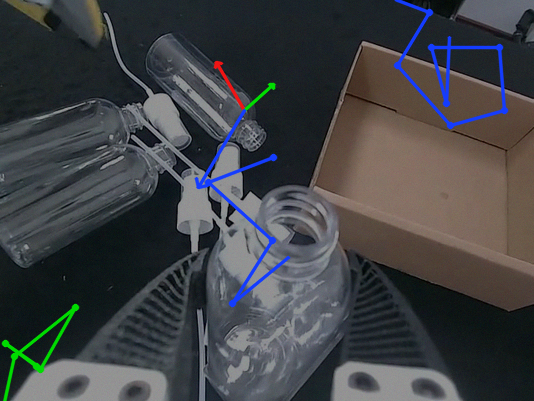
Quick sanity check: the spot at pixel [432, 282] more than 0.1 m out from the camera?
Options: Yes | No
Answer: Yes
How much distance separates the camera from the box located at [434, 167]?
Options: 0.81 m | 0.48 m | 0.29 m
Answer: 0.29 m
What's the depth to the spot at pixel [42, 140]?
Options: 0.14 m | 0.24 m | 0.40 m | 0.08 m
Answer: 0.24 m
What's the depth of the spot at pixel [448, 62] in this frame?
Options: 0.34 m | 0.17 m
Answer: 0.34 m
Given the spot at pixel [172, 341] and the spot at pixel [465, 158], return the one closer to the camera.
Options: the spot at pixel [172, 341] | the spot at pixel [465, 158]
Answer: the spot at pixel [172, 341]
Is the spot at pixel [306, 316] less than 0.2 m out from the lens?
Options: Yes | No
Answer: Yes
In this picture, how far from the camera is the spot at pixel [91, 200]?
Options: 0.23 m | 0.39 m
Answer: 0.23 m
